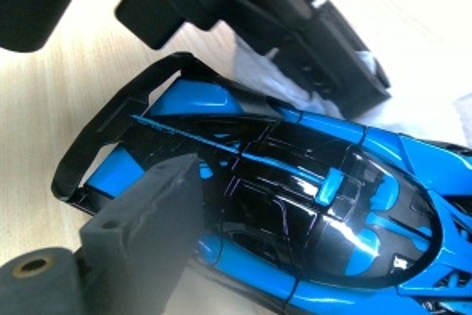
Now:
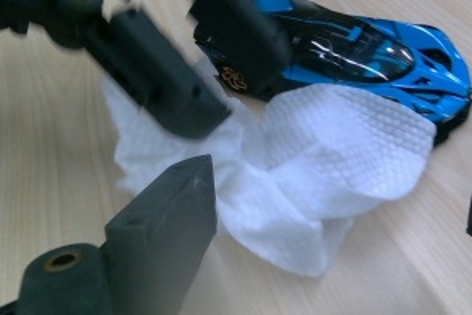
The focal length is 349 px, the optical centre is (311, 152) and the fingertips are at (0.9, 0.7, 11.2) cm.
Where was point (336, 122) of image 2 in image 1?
out of view
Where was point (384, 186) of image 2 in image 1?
out of view
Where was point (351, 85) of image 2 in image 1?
[324, 291]
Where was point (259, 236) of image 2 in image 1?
out of view
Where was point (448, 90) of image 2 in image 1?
out of view
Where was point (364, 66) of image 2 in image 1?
[348, 245]
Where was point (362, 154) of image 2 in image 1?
out of view
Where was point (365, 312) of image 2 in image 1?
out of view
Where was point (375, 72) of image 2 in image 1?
[368, 258]
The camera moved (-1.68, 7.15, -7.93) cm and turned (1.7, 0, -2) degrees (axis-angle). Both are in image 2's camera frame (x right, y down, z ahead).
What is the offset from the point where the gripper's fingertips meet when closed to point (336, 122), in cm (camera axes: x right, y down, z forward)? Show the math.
Match in image 1: out of view, so can't triangulate
Depth ≈ 14.8 cm
Right of the camera = (x - centre x) · depth / focal length = (336 - 311) · 14.8 / 349 = 1.1 cm
Down from the camera = (y - centre y) · depth / focal length = (122 - 152) · 14.8 / 349 = -1.3 cm
From the fingertips = (right, down, depth) - fingertips = (1.1, -1.3, 14.8) - (0.9, 0.7, 11.2) = (0.2, -2.0, 3.6) cm
Is that point where the fingertips would close? no
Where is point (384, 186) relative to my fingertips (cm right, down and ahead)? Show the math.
Match in image 1: out of view, so can't triangulate
Depth ≈ 13.5 cm
Right of the camera = (x - centre x) · depth / focal length = (384 - 311) · 13.5 / 349 = 2.8 cm
Down from the camera = (y - centre y) · depth / focal length = (186 - 152) · 13.5 / 349 = 1.3 cm
From the fingertips = (right, down, depth) - fingertips = (2.8, 1.3, 13.5) - (0.9, 0.7, 11.2) = (1.9, 0.6, 2.3) cm
Is that point where the fingertips would close? no
